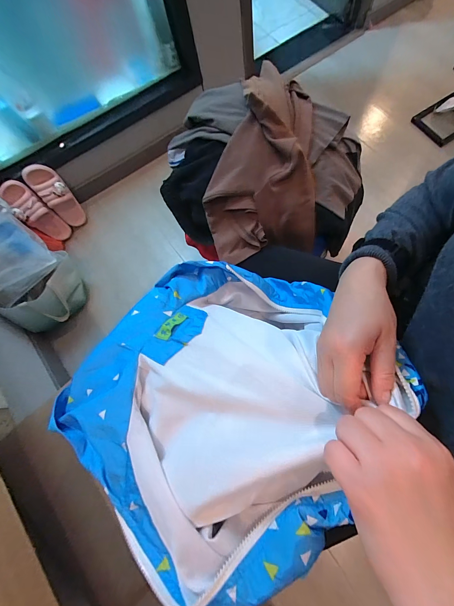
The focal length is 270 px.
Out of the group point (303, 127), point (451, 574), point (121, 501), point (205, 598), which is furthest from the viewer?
point (303, 127)

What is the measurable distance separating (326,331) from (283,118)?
508mm

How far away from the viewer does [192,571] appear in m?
0.26

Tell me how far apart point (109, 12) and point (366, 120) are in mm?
1039

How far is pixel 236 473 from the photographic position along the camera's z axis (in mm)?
254

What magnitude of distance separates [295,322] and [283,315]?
2.8cm

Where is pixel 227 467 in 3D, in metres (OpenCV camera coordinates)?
(0.004, 0.159, 0.261)

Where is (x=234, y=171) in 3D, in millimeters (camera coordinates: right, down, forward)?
(24, -263, 556)

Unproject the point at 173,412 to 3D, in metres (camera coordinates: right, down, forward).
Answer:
(-0.055, 0.126, 0.319)

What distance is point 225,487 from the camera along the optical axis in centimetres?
25.2

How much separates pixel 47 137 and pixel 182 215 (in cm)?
67.7

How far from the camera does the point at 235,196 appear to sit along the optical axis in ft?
1.85

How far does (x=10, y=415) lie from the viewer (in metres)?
0.73

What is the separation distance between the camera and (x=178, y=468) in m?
0.29

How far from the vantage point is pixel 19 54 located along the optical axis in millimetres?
971

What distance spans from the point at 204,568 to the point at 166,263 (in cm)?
95.2

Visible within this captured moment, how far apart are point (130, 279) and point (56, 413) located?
0.74 m

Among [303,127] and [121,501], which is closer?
[121,501]

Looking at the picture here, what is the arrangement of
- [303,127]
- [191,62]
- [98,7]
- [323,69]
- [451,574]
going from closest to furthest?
[451,574], [303,127], [98,7], [191,62], [323,69]

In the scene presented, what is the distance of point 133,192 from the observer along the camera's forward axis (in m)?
1.22

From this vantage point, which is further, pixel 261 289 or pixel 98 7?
pixel 98 7

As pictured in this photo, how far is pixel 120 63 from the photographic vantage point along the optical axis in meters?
1.03
